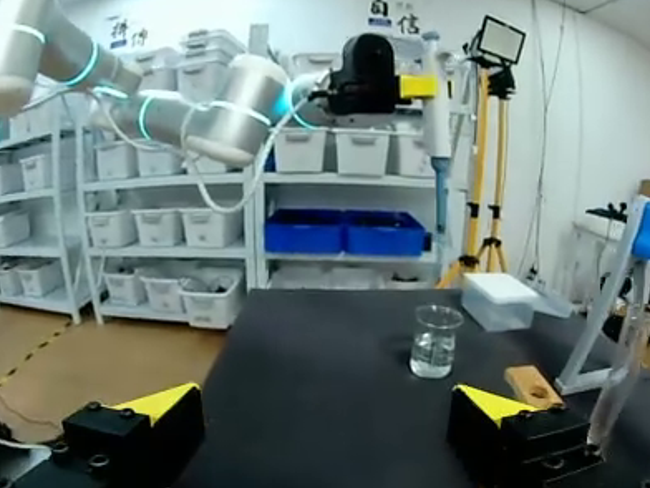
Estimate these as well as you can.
Q1. Give me the range from the camera to the spot at (556, 339).
A1. That's 0.50 m.

Q2. Report the depth value at the spot at (360, 281).
A2. Looks like 2.15 m.

Q3. Q: distance between the spot at (533, 77) and the spot at (556, 339)?
A3. 2.49 m or so.

Q4. Is the spot at (533, 77) nearer the camera than the spot at (407, 234), or is it the reverse?
A4. The spot at (407, 234) is nearer the lens.

